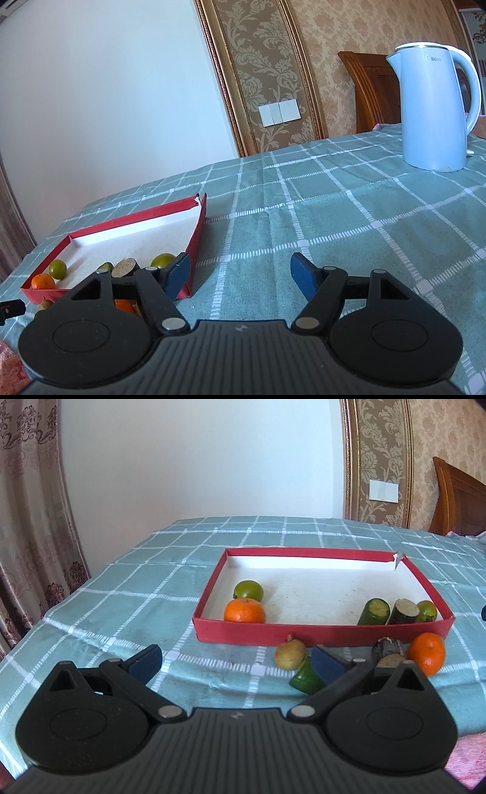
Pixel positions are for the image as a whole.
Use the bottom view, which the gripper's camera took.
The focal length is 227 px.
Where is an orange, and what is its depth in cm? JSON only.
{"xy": [427, 654], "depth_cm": 15.2}
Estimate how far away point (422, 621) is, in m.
0.208
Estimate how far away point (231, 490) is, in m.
0.854
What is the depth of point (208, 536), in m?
0.565
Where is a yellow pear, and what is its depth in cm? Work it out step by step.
Pixel: (290, 654)
Opposite edges: (281, 669), (298, 639)
Size in pixels = √((298 − 281)² + (669 − 639)²) = 34 px
Physical size ≈ 3.0 cm
Distance from the camera = focal length × physical size ÷ size in pixels = 227 × 3.0 ÷ 34 = 20.0 cm
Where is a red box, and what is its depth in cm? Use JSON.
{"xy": [273, 635], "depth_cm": 21.5}
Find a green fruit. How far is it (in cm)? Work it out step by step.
Pixel: (248, 590)
Opposite edges: (234, 588), (263, 592)
Size in pixels = √((263 − 234)² + (592 − 588)²) = 29 px
Physical size ≈ 3.6 cm
Distance from the camera = focal length × physical size ÷ size in pixels = 227 × 3.6 ÷ 29 = 28.2 cm
